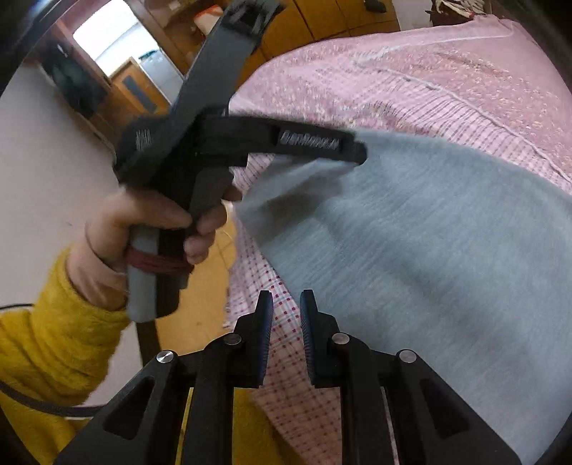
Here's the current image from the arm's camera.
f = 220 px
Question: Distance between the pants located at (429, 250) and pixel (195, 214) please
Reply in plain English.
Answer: Somewhere around 0.130 meters.

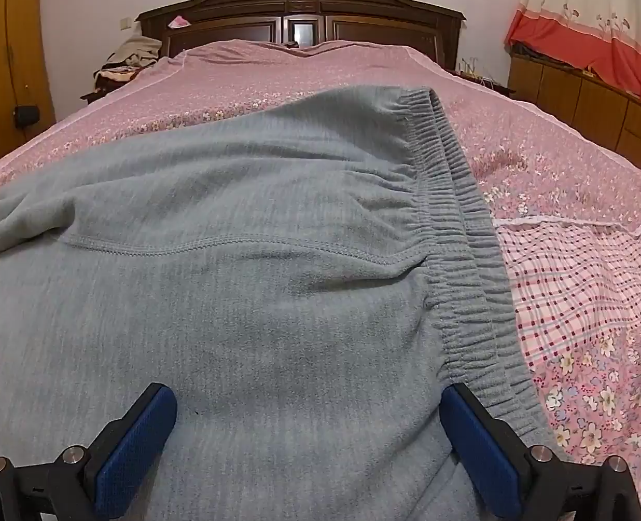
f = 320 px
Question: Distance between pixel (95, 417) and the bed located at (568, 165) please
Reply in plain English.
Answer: Somewhere around 0.465 meters.

